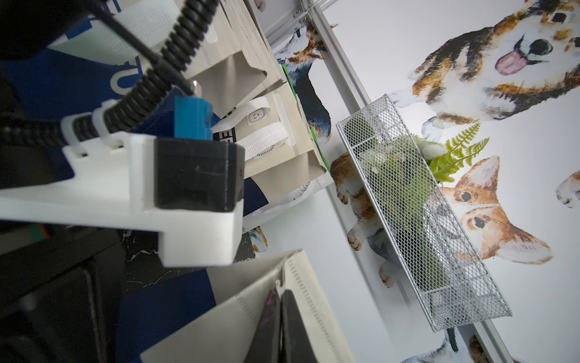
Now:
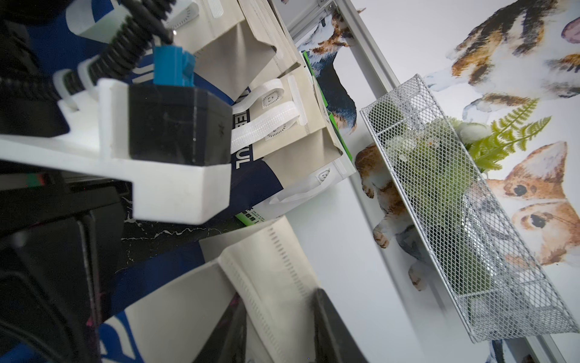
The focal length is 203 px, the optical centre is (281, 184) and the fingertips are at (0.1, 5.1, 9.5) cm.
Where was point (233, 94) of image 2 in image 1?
[220, 112]
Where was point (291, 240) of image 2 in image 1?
[307, 270]
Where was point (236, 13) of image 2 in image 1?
[231, 41]
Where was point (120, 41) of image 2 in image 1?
[141, 92]
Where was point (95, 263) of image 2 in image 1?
[101, 311]
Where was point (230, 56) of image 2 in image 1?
[219, 77]
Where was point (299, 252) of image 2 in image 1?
[314, 280]
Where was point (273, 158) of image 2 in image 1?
[259, 174]
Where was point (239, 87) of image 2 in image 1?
[226, 106]
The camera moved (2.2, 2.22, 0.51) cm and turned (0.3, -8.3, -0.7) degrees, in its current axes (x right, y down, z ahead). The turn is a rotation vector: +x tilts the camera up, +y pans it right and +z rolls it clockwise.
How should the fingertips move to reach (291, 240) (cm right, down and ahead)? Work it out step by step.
In image 1: (307, 270)
Lens distortion: small
Without the rotation = (307, 270) rotated by (-0.3, 8.3, 0.7) degrees = (337, 274)
Disparity in x = 337 − 291 = 46 px
Pixels from centre = 337 − 281 = 56 px
Depth = (focal length × move right − pixels from centre × move ahead) / disparity = (203 × 2.2 − 56 × 0.51) / 46 = (446.6 − 28.56) / 46 = 418.04 / 46 = 9.1 cm
Right of the camera ≈ 0.4 cm
Down from the camera ≈ 2.3 cm
Offset = (right, down, depth) − fingertips = (0.4, 2.3, 9.1) − (0.1, 5.1, 9.5) = (0.3, -2.8, -0.4) cm
Would closing now pinch that exact spot? no
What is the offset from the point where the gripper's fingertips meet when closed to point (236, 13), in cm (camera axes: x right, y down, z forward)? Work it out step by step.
In image 1: (231, 41)
Lens distortion: small
Without the rotation = (231, 41) rotated by (-0.3, 8.3, 0.7) degrees = (263, 46)
Disparity in y = 46 − 13 = 33 px
Pixels from centre = 46 − 184 = -138 px
Depth = (focal length × move down − pixels from centre × move ahead) / disparity = (203 × 2.22 − (-138) × 0.51) / 33 = (450.66 − (-70.38)) / 33 = 521.04 / 33 = 15.8 cm
Right of the camera ≈ -3.5 cm
Down from the camera ≈ -12.4 cm
Offset = (right, down, depth) − fingertips = (-3.5, -12.4, 15.8) − (0.1, 5.1, 9.5) = (-3.6, -17.5, 6.3) cm
Would closing now pinch that exact spot? no
